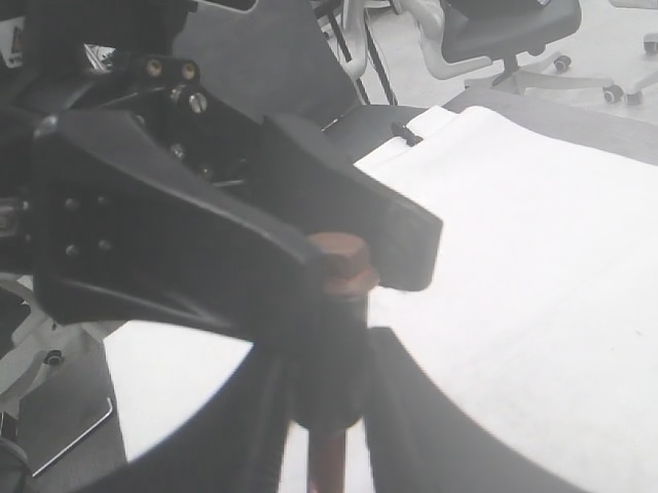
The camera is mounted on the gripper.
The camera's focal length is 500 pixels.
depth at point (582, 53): 205.2 cm
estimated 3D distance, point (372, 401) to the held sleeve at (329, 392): 0.9 cm
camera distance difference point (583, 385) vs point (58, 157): 26.8 cm
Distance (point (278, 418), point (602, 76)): 211.9 cm
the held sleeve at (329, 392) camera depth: 10.6 cm
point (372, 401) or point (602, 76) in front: Point (372, 401)
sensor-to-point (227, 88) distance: 142.8 cm
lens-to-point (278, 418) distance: 9.6 cm
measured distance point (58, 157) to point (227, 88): 139.3 cm
